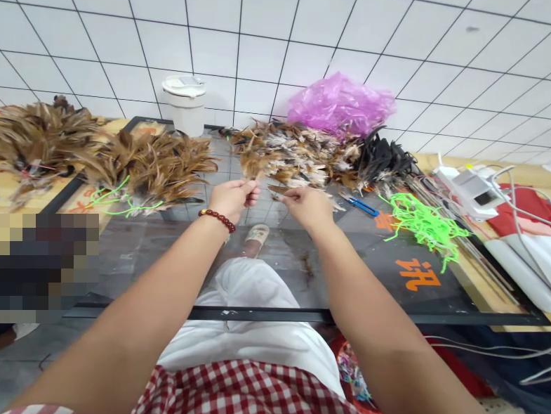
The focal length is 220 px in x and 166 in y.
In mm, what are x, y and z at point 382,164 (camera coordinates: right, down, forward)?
(253, -135, 544)

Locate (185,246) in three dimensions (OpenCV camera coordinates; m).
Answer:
(-0.114, 0.066, 0.273)

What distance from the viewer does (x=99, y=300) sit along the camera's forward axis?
0.892 ft

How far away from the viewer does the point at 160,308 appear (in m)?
0.225

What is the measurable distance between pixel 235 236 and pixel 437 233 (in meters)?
0.891

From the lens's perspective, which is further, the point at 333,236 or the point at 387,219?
the point at 387,219

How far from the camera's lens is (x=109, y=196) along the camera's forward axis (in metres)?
0.374

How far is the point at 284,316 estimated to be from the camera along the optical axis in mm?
307

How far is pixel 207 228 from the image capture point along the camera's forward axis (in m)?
0.298

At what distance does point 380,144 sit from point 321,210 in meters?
0.356

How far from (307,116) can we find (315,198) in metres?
0.281

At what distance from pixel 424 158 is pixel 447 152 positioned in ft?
0.249

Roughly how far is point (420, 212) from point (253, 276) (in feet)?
1.459

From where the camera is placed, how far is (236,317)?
292 mm

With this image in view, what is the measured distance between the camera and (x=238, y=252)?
1083 millimetres

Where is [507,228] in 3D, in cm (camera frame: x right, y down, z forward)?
(51.1, 6.1, 53.7)

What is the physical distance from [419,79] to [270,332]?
2.590 feet

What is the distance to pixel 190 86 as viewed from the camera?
0.431m

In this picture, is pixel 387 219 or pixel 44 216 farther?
pixel 387 219

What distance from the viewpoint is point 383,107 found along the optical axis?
1.791 ft
